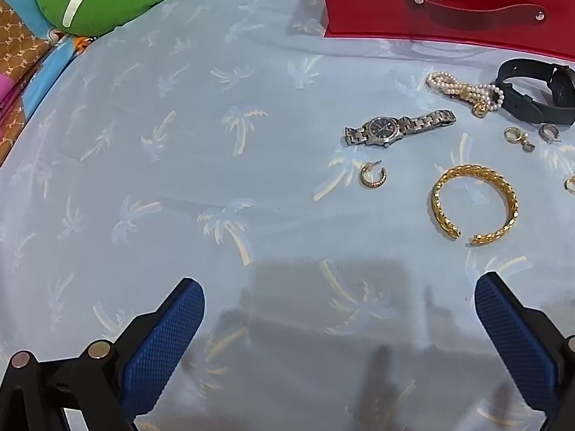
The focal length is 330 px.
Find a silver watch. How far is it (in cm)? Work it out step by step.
Position in the image: (398, 128)
Edges: (343, 136), (453, 123)
Apparent size = √((453 − 343)² + (136 − 123)²) = 111 px
Actual size ≈ 8.7 cm
Distance from the camera = focal length × actual size / apparent size = 330 × 8.7 / 111 = 25.9 cm
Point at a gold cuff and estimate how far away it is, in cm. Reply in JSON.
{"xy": [475, 207], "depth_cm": 20.8}
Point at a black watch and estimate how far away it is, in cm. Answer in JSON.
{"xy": [544, 91], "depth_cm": 26.5}
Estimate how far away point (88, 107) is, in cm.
33.1
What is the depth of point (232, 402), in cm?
15.2
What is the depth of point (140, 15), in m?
0.485
